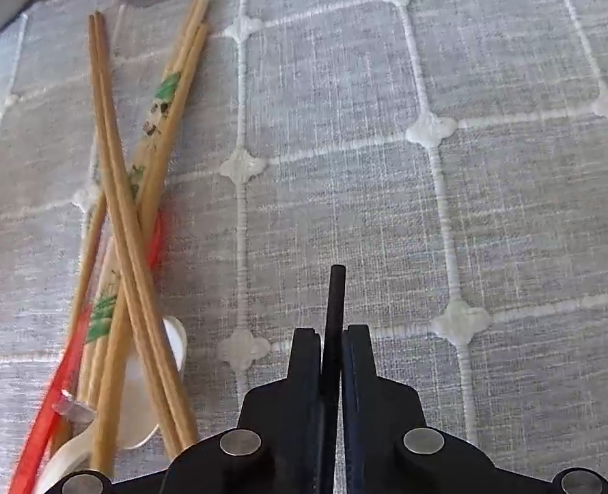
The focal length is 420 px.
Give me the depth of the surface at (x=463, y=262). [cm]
Around 15.8 cm.
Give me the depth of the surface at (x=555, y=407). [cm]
Around 13.5 cm.
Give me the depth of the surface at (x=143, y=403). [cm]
Around 16.4 cm.
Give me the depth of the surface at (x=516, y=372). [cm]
Around 14.2 cm.
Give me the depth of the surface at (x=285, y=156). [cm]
Around 18.7 cm.
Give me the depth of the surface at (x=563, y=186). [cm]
Around 15.6 cm.
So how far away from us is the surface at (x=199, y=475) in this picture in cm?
About 7.1 cm.
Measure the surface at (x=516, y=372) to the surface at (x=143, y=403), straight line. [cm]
Close to 12.5 cm.
